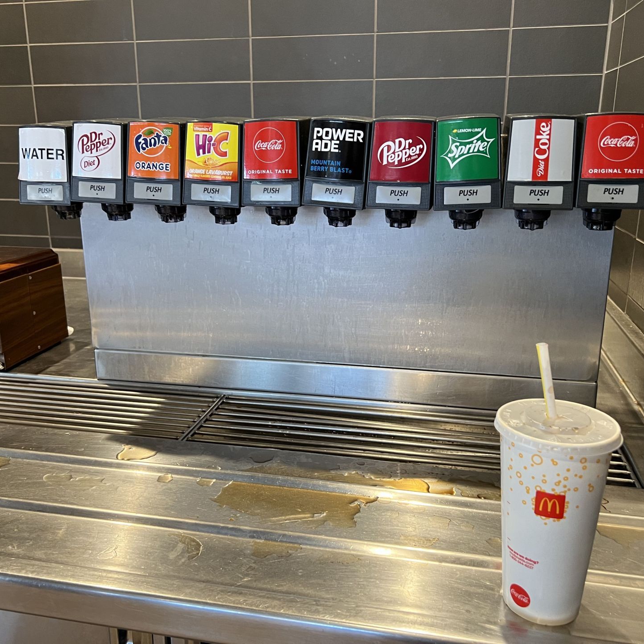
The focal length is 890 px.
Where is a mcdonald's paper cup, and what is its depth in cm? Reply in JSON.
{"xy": [551, 503], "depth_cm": 71.0}
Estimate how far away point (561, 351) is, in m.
1.146
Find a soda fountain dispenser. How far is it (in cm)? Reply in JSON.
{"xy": [614, 167], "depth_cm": 95.2}
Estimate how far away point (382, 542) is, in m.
0.873
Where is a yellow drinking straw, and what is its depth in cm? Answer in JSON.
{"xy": [546, 379], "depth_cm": 71.6}
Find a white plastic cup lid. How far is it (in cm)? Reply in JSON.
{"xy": [559, 429], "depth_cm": 71.5}
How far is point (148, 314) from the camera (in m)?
1.275
